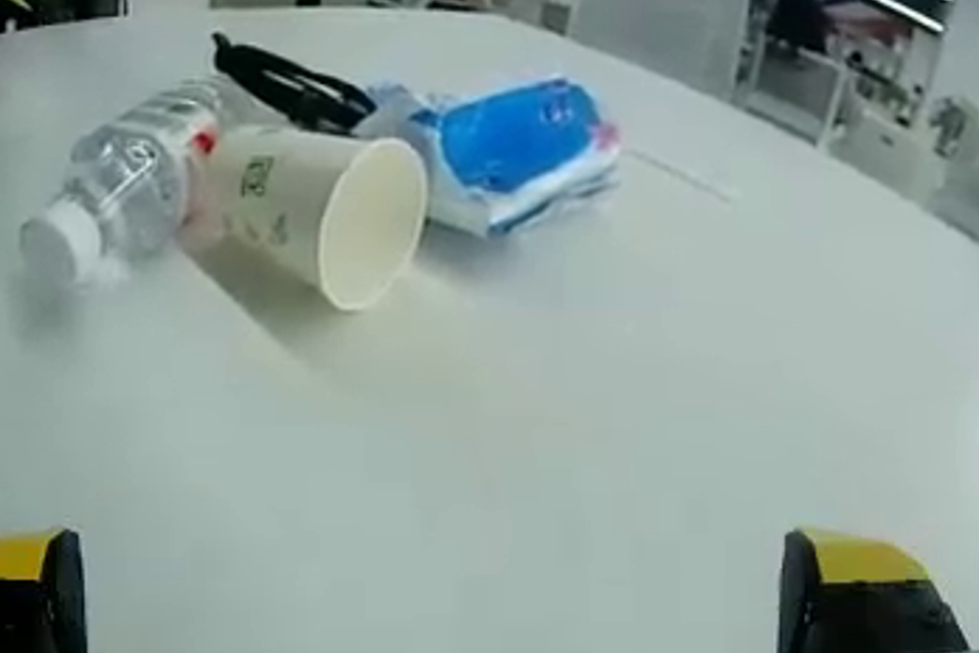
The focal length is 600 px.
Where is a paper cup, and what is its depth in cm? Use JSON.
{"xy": [330, 206], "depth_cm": 21.5}
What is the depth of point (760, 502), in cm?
19.6
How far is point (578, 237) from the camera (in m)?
0.360
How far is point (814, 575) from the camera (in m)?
0.077
